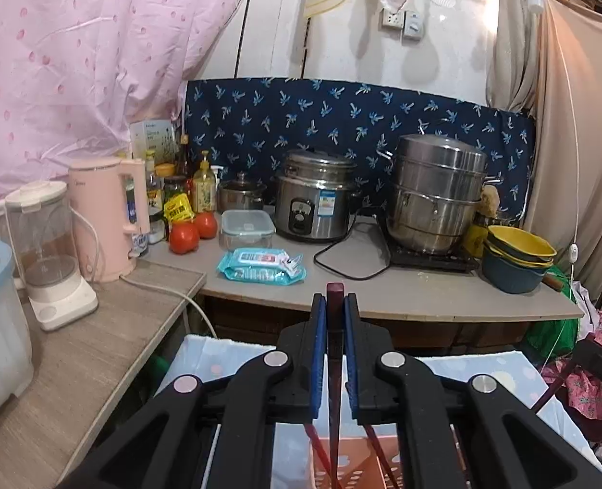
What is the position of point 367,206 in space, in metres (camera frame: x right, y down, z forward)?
(0.264, -0.150, 1.152)

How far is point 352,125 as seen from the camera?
1.003 meters

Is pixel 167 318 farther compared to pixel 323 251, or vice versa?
pixel 323 251

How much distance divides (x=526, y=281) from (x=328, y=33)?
1151 mm

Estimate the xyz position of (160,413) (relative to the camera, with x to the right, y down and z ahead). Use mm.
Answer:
(-35, 40, 56)

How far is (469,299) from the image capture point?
653 millimetres

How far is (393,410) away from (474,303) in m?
0.712

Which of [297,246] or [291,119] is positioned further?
[291,119]

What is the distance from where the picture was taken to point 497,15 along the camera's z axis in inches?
31.28

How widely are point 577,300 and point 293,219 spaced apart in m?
1.078

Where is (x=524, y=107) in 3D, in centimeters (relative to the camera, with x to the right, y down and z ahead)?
(92.2, -56.5, 86.8)

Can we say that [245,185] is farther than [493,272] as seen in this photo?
Yes

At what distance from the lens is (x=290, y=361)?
0.080 metres

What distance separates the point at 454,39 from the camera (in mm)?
904

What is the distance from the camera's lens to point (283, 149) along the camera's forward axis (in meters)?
1.087

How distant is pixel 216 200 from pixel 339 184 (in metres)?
0.461

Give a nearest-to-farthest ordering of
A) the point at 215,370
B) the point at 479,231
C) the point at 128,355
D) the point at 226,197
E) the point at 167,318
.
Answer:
1. the point at 128,355
2. the point at 215,370
3. the point at 167,318
4. the point at 479,231
5. the point at 226,197

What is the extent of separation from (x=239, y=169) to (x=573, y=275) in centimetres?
160.0

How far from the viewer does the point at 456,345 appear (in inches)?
30.73

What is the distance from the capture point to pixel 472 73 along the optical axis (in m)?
0.952

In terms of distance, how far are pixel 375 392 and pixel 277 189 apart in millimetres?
850

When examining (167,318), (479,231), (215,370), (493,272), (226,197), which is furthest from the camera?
(226,197)

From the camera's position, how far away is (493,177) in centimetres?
94.5
